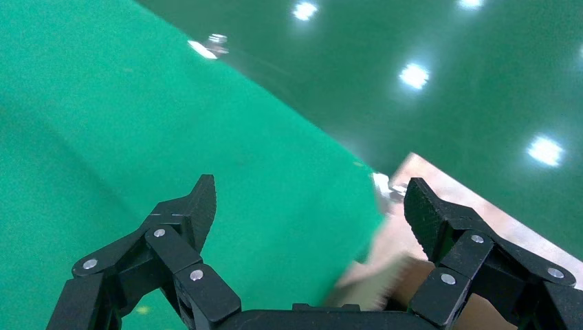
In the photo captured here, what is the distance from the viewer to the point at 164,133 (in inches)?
22.49

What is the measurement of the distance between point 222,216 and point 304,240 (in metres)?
0.144

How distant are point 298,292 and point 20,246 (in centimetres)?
48.3

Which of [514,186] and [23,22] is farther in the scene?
[23,22]

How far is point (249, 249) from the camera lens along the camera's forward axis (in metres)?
0.485

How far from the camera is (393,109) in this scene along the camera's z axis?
0.560 m

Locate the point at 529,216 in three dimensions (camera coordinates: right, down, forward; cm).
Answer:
(37.7, 7.8, 47.6)

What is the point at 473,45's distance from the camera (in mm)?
599

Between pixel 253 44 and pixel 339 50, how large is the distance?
0.182 m

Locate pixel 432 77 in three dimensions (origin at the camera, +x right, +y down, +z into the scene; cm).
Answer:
(26.9, -17.7, 57.9)

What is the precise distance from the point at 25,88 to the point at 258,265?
0.628m

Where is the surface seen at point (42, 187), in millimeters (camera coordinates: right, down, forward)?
(-462, 35, 547)

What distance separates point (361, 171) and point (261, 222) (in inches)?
7.59

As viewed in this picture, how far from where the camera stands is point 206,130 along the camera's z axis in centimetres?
56.8

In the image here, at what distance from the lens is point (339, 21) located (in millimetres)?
643

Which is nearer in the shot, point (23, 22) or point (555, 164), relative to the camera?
point (555, 164)

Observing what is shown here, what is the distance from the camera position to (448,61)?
589 mm

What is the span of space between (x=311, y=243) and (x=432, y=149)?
0.269 metres

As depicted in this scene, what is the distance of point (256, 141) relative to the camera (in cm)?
55.3

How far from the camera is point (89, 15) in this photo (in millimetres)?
698
